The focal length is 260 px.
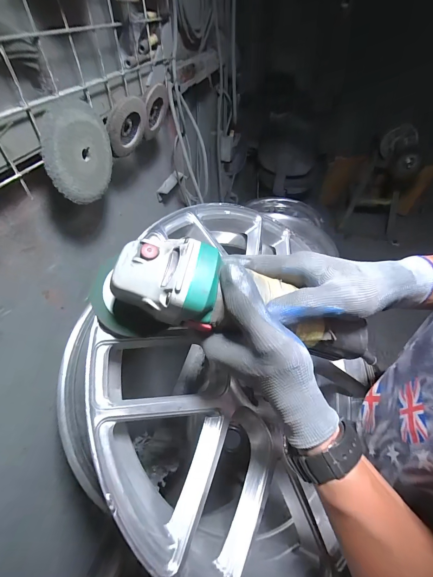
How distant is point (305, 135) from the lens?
1.452m

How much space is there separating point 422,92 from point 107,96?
62.51 inches

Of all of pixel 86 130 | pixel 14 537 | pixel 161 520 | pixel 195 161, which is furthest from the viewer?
pixel 195 161

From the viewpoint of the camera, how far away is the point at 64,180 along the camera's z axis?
0.349m

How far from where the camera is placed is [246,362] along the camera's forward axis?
8.59 inches

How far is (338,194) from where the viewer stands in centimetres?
181.7

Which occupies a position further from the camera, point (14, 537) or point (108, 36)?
point (14, 537)

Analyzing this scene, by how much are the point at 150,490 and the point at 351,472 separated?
214 millimetres

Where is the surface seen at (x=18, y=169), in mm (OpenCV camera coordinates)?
(-225, -136, 301)

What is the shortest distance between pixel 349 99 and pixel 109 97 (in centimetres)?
124.1

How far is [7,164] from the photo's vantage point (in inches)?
11.48

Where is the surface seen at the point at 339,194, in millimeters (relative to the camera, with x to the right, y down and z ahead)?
(848, -645, 1819)

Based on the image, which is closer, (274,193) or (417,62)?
(417,62)

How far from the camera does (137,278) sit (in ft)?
0.723

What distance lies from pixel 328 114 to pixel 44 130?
1.402m

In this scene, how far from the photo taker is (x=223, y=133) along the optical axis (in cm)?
113.2

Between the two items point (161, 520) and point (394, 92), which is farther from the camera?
point (394, 92)

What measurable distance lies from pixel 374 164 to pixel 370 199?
255 millimetres

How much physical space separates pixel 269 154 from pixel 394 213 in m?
1.051

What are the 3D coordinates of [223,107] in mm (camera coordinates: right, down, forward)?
(30, -759, 1105)

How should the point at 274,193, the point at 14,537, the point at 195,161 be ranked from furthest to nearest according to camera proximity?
the point at 274,193
the point at 195,161
the point at 14,537

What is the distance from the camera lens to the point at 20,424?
44.2 cm

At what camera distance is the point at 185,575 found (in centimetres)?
24.3
